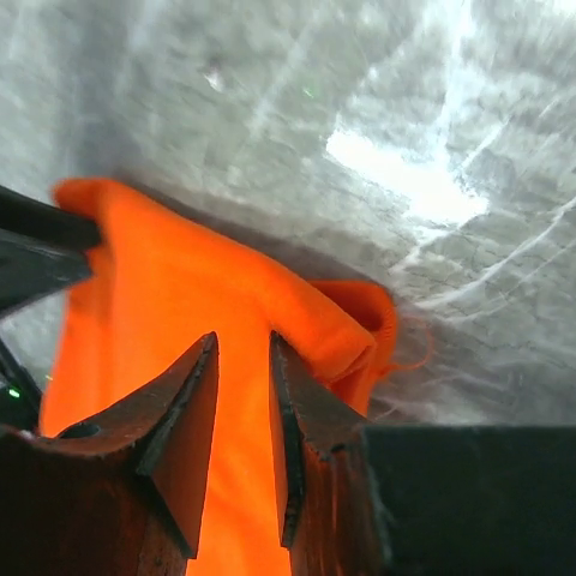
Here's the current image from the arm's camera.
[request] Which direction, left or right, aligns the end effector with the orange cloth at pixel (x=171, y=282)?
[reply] Left.
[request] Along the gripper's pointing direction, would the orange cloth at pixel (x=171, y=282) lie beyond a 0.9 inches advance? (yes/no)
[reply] Yes.
